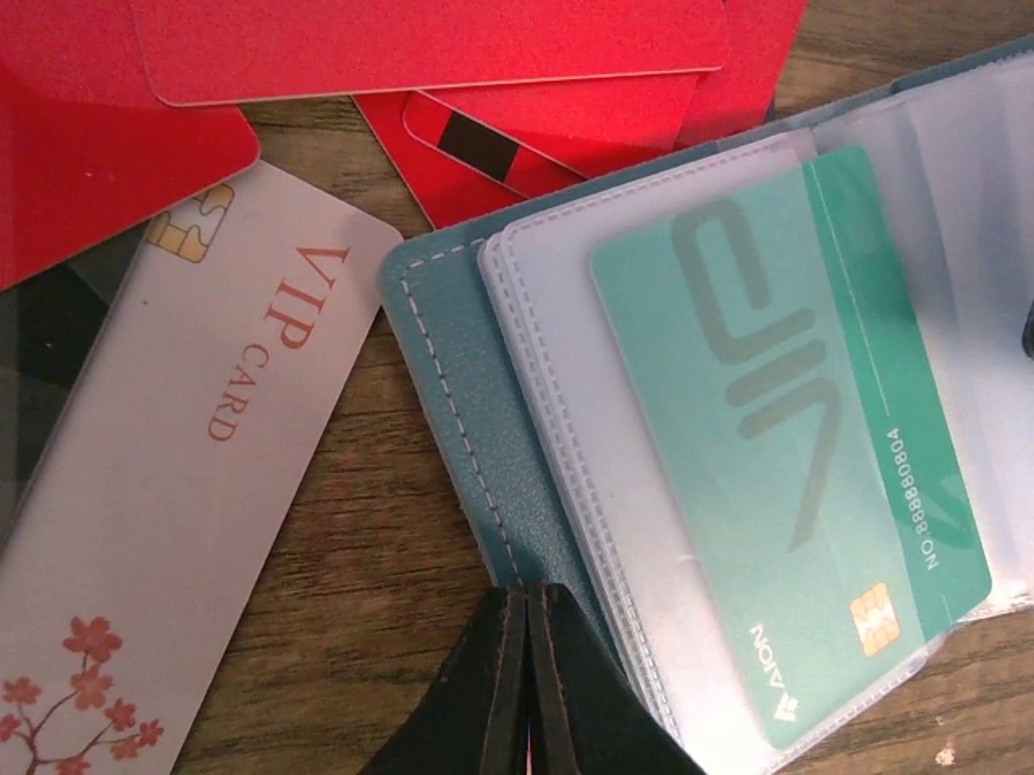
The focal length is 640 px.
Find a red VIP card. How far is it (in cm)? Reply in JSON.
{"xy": [260, 49], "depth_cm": 8.2}
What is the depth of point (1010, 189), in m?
0.110
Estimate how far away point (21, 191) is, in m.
0.075
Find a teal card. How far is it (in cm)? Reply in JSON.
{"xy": [760, 307], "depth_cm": 9.6}
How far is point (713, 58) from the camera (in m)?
0.102
